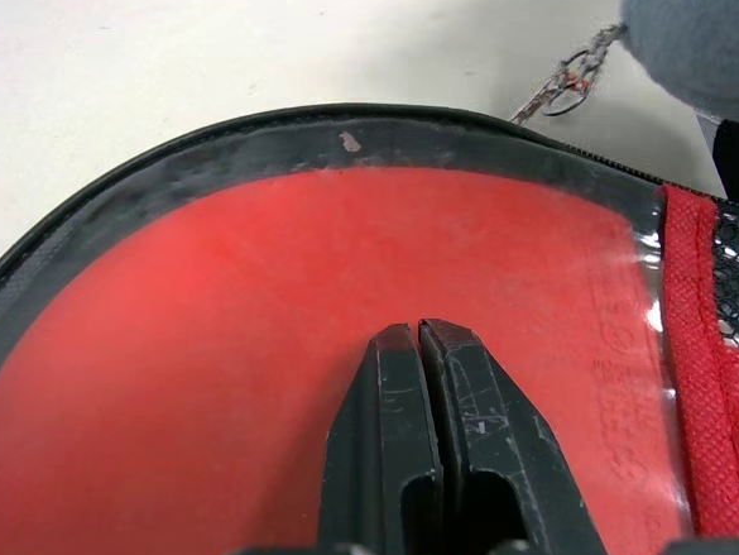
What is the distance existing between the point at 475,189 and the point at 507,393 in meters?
0.071

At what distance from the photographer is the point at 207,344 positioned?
10.5cm

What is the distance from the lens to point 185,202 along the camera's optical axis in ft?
0.403

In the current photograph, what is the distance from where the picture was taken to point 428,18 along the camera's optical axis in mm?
233

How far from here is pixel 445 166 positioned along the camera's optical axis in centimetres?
13.3

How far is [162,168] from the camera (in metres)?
0.124

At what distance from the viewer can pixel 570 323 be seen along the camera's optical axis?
11.2 cm

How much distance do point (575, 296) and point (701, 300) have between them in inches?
1.12

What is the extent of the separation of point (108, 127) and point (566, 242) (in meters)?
0.154

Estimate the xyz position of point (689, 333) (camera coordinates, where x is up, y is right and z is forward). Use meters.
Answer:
(-0.012, 0.071, 0.109)

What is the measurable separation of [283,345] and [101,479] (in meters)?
0.042

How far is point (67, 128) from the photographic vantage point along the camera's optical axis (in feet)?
0.559

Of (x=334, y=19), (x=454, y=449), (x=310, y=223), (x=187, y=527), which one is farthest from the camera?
(x=334, y=19)

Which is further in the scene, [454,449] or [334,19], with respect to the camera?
[334,19]

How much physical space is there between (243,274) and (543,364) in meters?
0.069

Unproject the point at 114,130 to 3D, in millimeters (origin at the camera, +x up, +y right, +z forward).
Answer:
(51, -88, 170)

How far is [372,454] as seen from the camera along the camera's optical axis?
0.062 meters

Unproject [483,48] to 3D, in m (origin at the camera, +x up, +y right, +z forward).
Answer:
(0.099, 0.049, 0.215)

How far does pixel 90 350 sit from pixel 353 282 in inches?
2.25

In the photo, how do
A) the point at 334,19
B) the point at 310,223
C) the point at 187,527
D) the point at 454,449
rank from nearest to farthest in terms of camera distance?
the point at 454,449, the point at 187,527, the point at 310,223, the point at 334,19

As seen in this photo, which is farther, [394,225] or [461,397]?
[394,225]

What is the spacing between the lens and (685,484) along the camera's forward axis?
93 millimetres

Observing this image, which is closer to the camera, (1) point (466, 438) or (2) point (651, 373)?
(1) point (466, 438)
